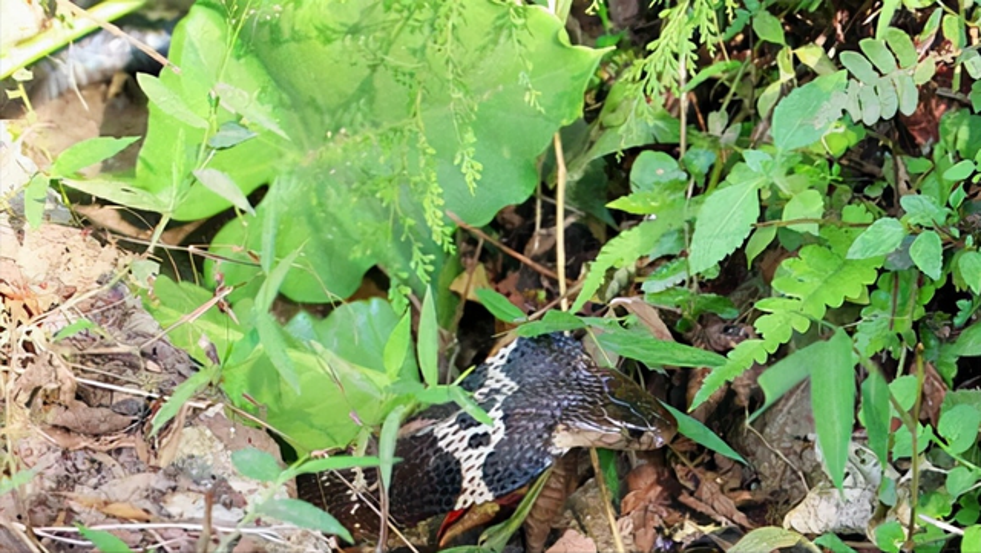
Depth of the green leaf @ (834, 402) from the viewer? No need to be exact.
16 in
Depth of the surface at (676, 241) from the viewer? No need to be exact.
21 in
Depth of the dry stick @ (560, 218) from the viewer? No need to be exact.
22 in
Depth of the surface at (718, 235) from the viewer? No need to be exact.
18 in
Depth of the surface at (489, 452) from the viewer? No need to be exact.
20 in
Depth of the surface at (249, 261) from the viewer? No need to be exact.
21 in
